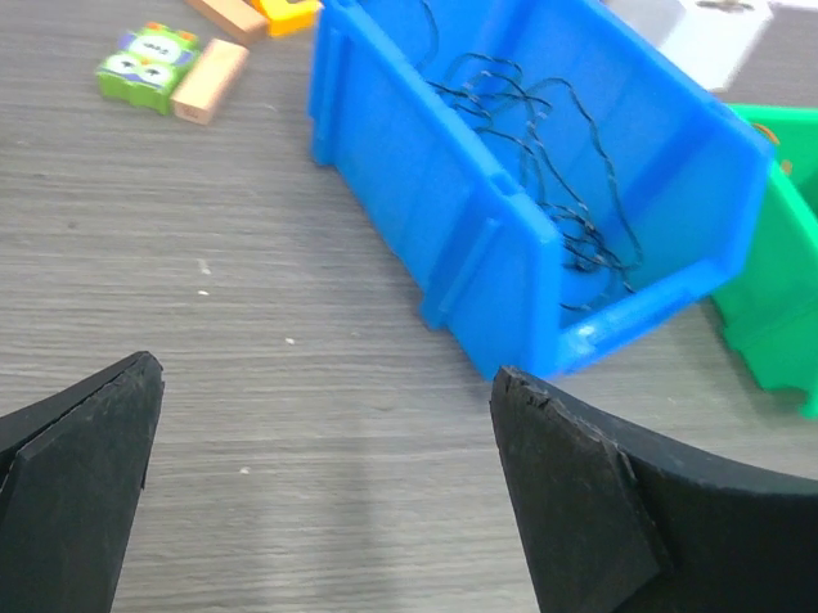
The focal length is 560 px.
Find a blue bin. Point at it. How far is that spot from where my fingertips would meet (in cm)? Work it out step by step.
Where the fingertips would meet: at (324, 379), depth ≈ 14.9 cm
Blue bin: at (434, 179), depth ≈ 26.3 cm
Forward = object depth - fingertip depth = 26.3 - 14.9 = 11.4 cm
Right of the fingertips ≈ 4.9 cm
Down from the fingertips ≈ -8.0 cm
Distance = sqrt(forward^2 + right^2 + down^2) = sqrt(11.4^2 + 4.9^2 + (-8.0)^2) = 14.8 cm
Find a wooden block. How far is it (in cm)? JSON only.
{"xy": [206, 84], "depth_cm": 37.4}
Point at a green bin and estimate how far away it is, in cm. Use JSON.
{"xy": [800, 309], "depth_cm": 29.0}
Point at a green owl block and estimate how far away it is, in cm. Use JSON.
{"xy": [142, 73], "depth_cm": 36.6}
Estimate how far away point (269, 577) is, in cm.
23.9
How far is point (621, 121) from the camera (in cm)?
30.0
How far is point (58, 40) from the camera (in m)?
0.399
